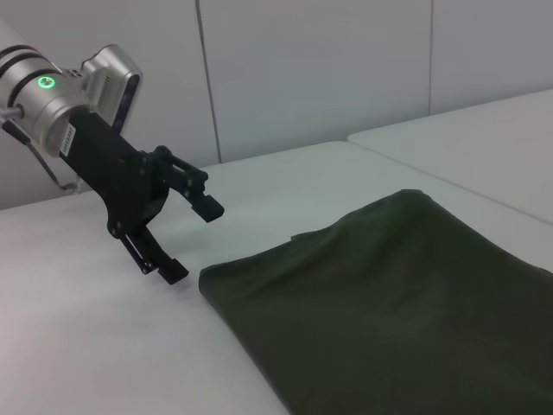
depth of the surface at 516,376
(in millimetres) 316 mm.
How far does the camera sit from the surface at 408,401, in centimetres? 30.6 cm.
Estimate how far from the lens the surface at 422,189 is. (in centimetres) 60.4 cm.
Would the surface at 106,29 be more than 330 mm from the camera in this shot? Yes.
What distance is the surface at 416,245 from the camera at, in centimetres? 46.1 cm.
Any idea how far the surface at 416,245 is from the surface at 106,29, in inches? 18.7 in.
